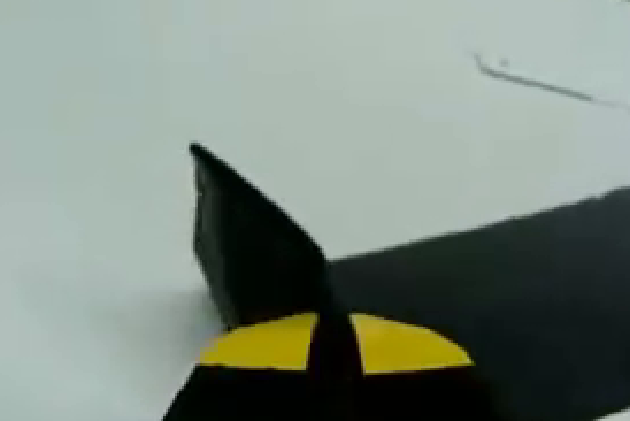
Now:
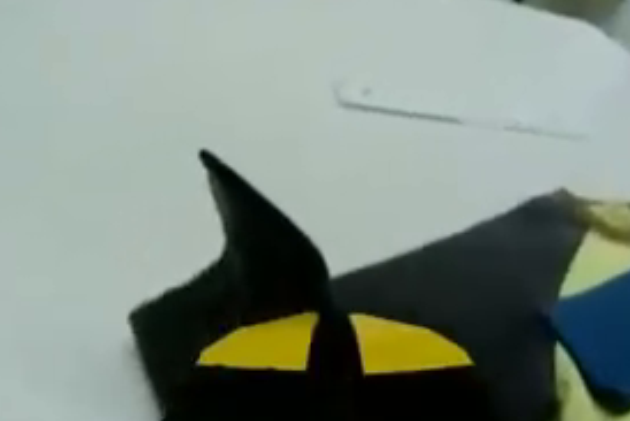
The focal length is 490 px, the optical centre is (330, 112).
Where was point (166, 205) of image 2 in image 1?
[331, 145]
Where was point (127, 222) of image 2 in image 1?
[293, 156]
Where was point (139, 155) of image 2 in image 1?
[297, 97]
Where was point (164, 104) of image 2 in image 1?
[315, 54]
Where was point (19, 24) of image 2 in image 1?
out of view
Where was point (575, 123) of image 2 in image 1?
out of view
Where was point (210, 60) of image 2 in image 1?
[353, 20]
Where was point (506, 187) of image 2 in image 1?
out of view
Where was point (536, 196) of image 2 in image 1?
out of view
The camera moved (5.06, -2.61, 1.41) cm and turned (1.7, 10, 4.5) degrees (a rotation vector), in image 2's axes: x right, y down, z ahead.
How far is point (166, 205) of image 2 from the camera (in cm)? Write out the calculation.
Same point in image 1: (331, 145)
Lens distortion: too large to triangulate
Depth: about 28.6 cm
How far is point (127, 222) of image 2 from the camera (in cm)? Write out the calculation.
Same point in image 1: (293, 156)
Lens distortion: too large to triangulate
Depth: about 26.5 cm
